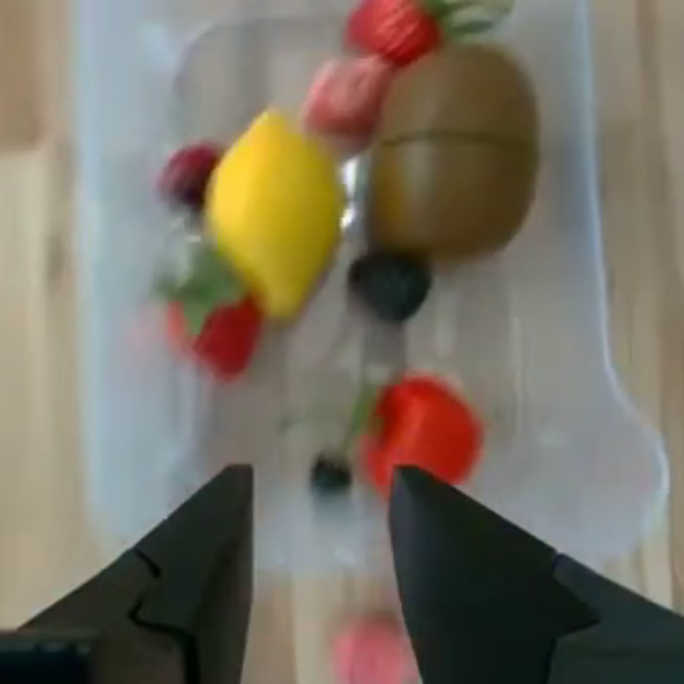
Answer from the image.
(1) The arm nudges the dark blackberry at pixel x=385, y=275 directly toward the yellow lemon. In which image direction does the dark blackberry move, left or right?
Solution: left
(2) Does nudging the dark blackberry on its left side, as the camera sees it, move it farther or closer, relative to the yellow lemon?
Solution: farther
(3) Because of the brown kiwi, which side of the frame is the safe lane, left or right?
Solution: left
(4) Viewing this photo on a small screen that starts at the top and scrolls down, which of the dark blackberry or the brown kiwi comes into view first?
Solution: the brown kiwi
